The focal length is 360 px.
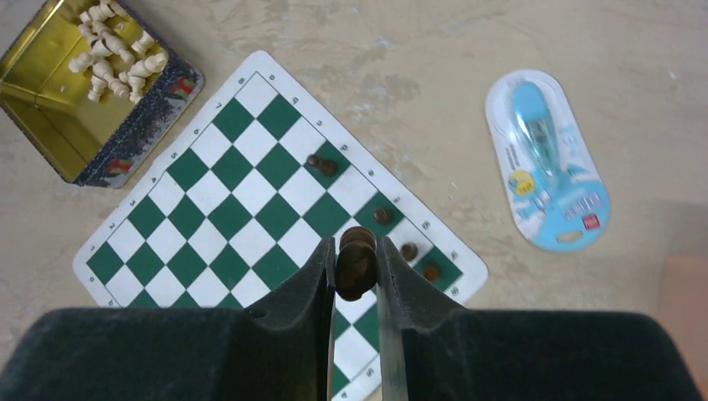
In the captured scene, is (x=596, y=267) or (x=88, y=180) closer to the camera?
(x=596, y=267)

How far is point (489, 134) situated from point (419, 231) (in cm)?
11.2

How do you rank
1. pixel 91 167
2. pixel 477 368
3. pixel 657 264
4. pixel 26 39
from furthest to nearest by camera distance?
pixel 26 39 > pixel 91 167 > pixel 657 264 > pixel 477 368

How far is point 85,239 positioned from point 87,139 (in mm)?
116

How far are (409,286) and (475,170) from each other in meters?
0.27

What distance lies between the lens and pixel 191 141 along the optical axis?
0.40 metres

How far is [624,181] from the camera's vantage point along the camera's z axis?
0.31 metres

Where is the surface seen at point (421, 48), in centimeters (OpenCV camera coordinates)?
(5.9, -15.4, 35.5)

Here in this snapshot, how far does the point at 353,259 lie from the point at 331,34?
12.43 inches

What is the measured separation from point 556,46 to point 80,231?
0.55m

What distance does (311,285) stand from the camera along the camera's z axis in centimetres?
9.2

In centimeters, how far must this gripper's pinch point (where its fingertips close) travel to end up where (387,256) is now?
3.6

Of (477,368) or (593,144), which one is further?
(593,144)

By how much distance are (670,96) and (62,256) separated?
64.8 centimetres

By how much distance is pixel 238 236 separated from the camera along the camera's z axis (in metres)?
0.38

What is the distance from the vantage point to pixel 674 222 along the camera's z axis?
0.30 metres

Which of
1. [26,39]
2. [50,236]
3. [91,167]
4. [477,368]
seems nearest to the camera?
[477,368]

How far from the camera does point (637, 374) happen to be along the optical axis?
30 mm

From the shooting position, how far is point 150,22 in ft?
1.37

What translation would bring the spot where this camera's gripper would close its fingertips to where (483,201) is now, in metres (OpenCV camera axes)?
(0.115, -0.019, 0.185)

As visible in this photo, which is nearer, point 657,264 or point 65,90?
point 657,264

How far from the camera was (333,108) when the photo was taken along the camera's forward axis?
368 mm

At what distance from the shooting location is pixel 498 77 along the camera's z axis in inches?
13.33

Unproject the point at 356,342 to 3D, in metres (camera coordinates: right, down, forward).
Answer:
(-0.005, 0.130, 0.348)

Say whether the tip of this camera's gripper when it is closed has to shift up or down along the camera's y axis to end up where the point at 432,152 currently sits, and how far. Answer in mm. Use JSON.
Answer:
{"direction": "up", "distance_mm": 66}

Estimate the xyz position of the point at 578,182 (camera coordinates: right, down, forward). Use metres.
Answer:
(0.192, -0.021, 0.318)

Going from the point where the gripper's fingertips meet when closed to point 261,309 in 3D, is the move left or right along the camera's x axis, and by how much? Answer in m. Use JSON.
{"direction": "left", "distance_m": 0.019}
